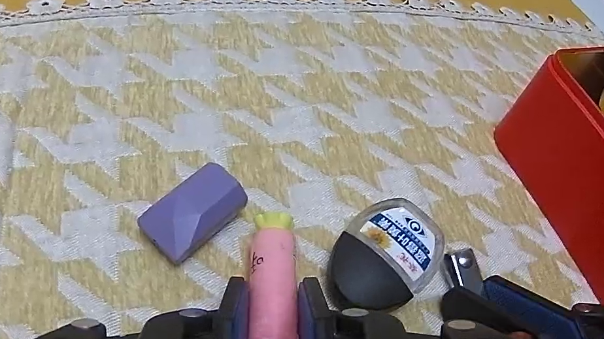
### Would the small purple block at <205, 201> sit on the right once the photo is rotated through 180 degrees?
yes

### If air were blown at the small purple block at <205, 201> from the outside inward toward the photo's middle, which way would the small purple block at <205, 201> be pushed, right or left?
right

